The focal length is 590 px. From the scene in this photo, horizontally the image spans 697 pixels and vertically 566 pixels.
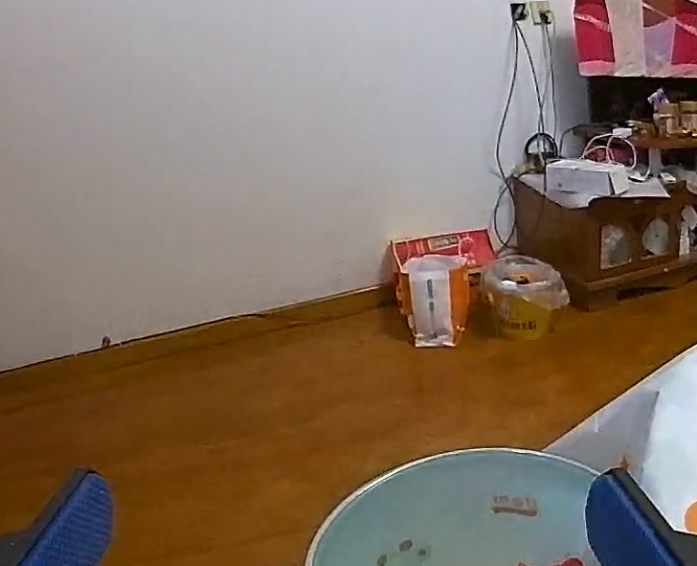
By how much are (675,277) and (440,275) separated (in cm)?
96.1

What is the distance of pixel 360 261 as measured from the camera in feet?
7.260

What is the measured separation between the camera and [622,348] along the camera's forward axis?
169.5 centimetres

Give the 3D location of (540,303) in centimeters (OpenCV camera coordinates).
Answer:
(59.1, 5.8, 175.8)

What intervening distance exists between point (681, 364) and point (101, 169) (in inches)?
74.39

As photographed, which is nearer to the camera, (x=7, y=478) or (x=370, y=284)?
(x=7, y=478)

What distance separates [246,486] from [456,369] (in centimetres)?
72.0

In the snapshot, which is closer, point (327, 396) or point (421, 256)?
point (327, 396)

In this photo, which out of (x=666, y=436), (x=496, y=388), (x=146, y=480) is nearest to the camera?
(x=666, y=436)

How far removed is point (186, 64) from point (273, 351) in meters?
1.032

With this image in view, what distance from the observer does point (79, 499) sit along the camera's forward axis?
3.80 inches

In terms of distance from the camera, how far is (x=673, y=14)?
1.975 metres

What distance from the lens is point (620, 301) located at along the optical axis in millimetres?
1970

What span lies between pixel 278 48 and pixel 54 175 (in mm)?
890

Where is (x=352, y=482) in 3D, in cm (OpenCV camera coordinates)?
(1.0, 47.0, 134.8)

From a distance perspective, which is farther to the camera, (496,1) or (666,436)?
(496,1)

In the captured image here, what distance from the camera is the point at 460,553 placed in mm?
452

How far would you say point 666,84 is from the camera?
206.6cm

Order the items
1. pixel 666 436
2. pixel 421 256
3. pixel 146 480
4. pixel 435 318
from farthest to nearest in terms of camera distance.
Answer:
1. pixel 421 256
2. pixel 435 318
3. pixel 146 480
4. pixel 666 436

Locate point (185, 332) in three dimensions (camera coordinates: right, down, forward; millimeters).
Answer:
(-602, 180, 2123)

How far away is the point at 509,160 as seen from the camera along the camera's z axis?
220.4 centimetres

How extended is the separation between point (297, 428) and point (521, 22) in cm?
167.7

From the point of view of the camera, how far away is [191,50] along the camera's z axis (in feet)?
6.049
